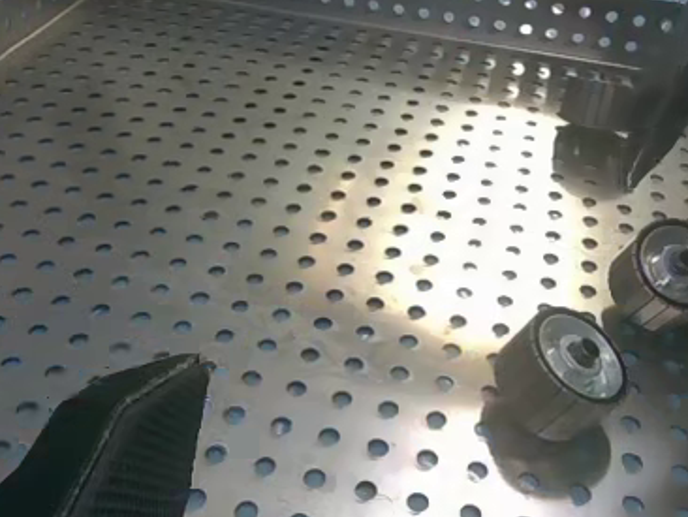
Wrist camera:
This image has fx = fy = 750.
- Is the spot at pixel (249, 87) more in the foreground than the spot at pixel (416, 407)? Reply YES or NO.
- NO.
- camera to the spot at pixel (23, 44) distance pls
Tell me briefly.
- Around 0.403 m.
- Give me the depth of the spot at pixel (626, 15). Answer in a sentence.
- I'd estimate 0.403 m.
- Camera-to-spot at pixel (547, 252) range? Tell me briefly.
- Estimated at 0.289 m.
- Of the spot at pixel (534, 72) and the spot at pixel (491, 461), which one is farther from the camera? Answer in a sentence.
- The spot at pixel (534, 72) is more distant.
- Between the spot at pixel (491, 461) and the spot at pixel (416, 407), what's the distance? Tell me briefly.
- 0.029 m
